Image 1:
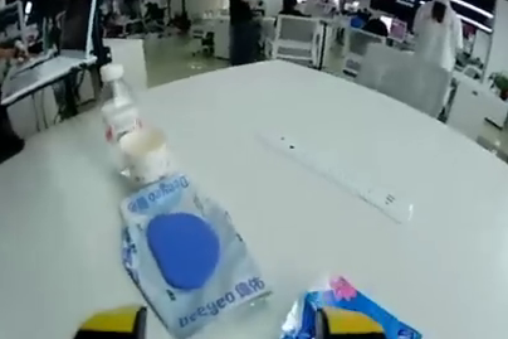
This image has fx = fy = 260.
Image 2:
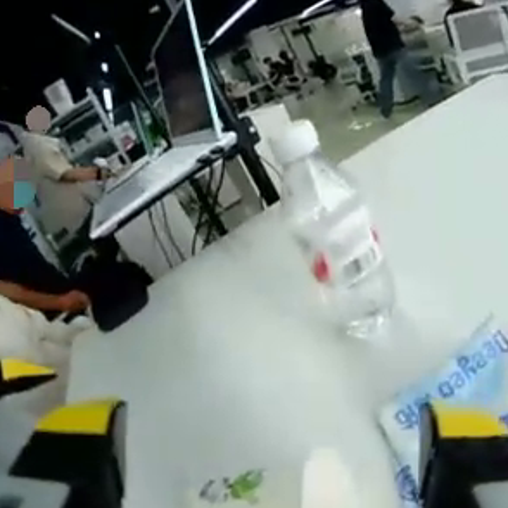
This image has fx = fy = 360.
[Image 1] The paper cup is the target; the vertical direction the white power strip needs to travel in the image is up.
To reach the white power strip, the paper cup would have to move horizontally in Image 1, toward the right.
